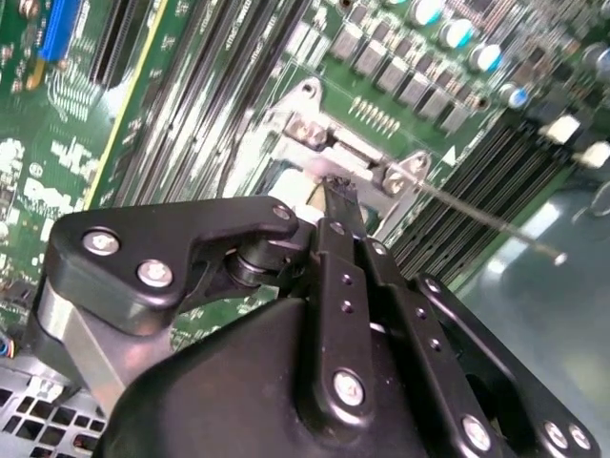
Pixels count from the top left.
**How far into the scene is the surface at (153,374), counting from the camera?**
The depth of the surface at (153,374) is 2.3 inches.

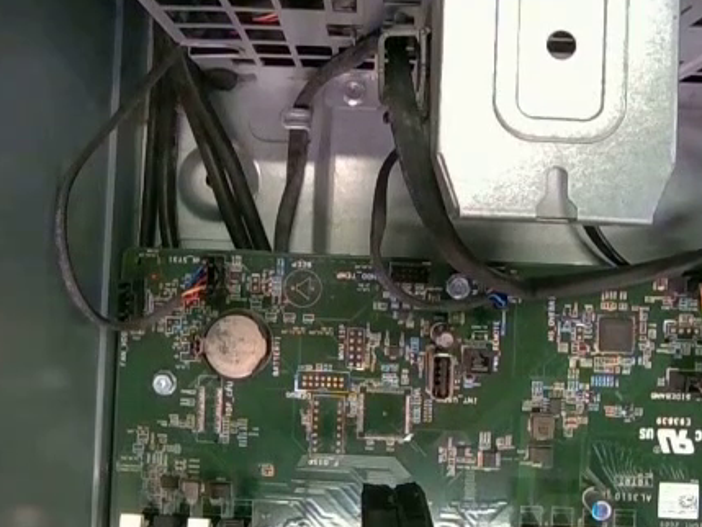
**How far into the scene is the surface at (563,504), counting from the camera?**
The depth of the surface at (563,504) is 8.3 inches.

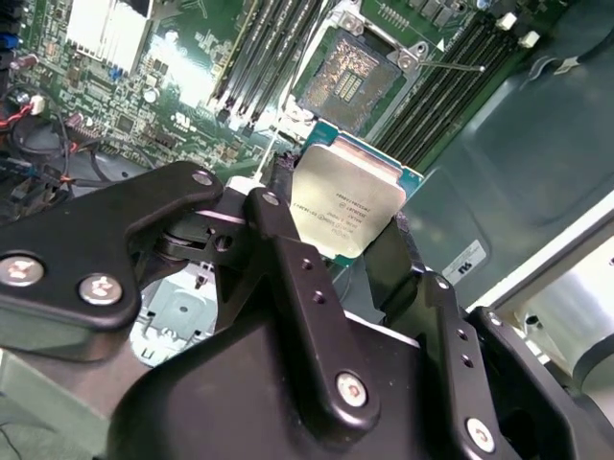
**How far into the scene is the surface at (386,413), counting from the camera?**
The depth of the surface at (386,413) is 2.8 inches.

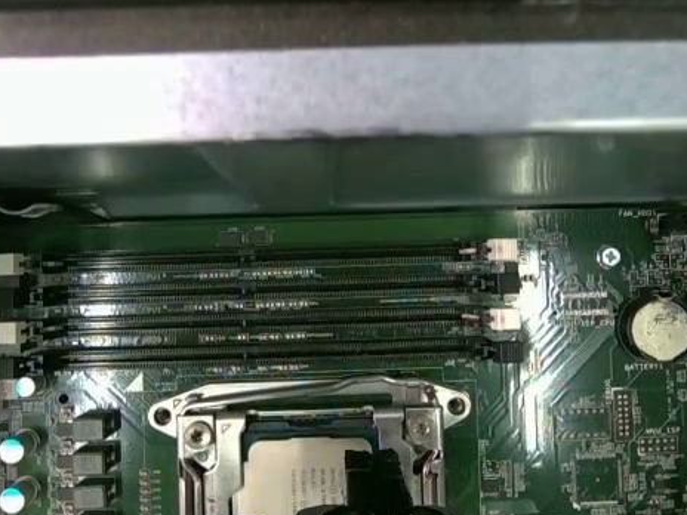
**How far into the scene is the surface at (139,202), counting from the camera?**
The depth of the surface at (139,202) is 7.1 inches.

